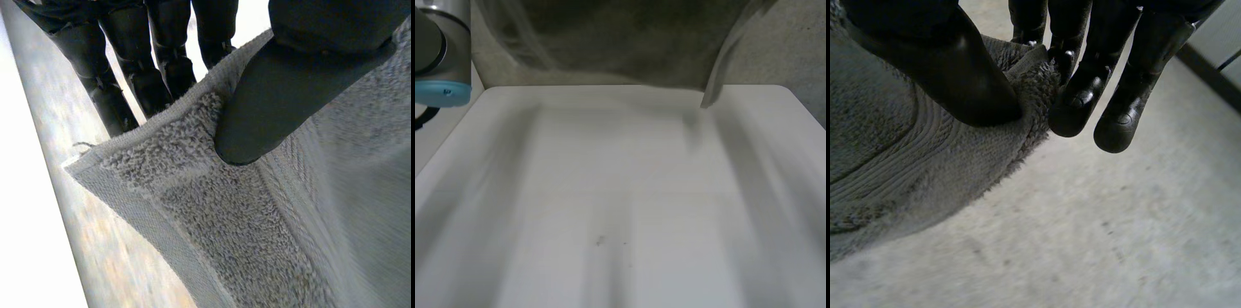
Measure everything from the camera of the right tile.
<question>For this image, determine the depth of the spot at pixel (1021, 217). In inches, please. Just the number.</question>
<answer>22.1</answer>
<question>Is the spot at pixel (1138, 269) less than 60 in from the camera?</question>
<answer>Yes.</answer>
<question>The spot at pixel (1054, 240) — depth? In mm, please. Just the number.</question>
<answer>569</answer>
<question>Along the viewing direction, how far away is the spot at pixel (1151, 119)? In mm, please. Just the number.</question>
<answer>945</answer>
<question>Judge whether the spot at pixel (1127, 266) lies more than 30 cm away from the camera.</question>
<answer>Yes.</answer>
